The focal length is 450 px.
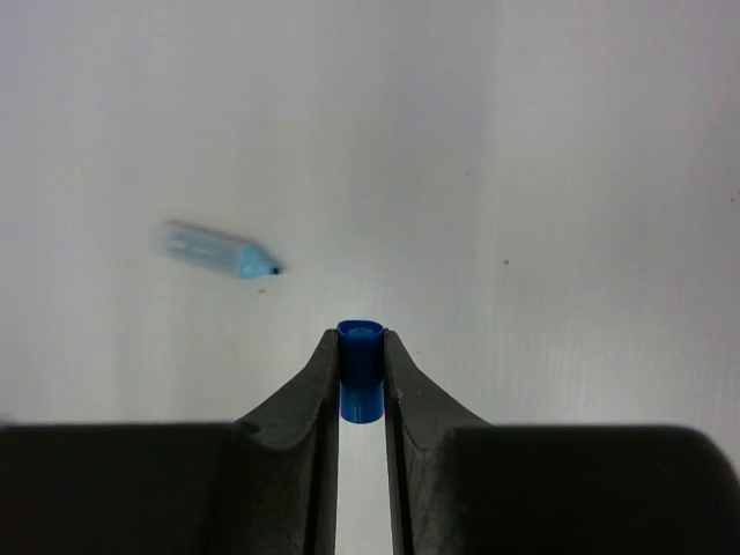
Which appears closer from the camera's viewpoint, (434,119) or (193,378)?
(434,119)

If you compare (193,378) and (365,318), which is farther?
(193,378)

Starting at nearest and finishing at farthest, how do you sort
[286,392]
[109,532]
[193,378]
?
[109,532] → [286,392] → [193,378]

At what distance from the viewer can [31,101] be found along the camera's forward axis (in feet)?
1.15

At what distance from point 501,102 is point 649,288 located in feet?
0.43

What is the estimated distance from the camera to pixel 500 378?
0.864ft

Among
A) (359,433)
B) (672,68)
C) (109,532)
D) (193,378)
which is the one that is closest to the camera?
(109,532)

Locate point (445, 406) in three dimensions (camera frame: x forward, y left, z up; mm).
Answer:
(86, -15, -24)

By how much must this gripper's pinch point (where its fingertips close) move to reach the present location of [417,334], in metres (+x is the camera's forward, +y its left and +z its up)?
(0.126, -0.032, -0.013)

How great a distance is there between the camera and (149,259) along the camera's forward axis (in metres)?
0.33

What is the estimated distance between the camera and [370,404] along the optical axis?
0.14 metres

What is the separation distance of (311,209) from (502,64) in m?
0.14

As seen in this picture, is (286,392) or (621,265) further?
(621,265)

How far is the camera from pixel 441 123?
266 mm

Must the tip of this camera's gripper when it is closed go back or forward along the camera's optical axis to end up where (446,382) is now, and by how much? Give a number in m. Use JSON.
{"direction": "forward", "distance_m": 0.123}

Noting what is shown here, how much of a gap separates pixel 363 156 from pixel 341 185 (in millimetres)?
22

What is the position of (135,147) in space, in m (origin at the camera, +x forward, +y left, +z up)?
(0.325, 0.168, 0.095)

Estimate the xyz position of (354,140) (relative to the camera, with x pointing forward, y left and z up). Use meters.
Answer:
(0.280, 0.008, 0.086)

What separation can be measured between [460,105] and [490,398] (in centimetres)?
17.2

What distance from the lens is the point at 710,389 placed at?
0.770ft

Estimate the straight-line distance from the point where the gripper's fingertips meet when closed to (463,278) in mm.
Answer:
133

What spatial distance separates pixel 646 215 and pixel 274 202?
0.22 m

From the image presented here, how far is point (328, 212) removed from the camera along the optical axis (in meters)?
0.29

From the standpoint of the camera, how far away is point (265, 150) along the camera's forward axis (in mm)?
297

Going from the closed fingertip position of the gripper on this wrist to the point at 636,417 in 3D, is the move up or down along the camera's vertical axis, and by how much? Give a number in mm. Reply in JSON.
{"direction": "down", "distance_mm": 56}

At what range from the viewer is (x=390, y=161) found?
27.5 cm

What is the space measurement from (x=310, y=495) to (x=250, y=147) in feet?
0.90
